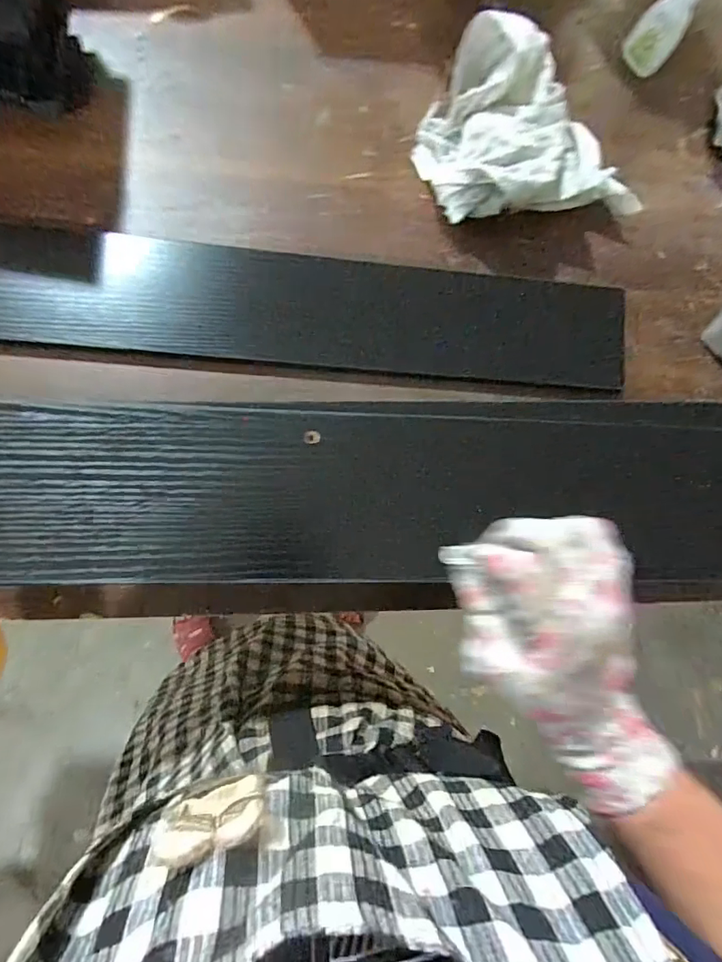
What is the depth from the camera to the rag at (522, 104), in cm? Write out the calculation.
Opposite edges: (414, 169), (615, 169)
Physical span across the view ≈ 17.6 cm
Apparent span = 615 - 414 = 201 px
Focal length ≈ 500 px
Distance = focal length × physical span / apparent span = 500 × 17.6 / 201 = 43.8 cm
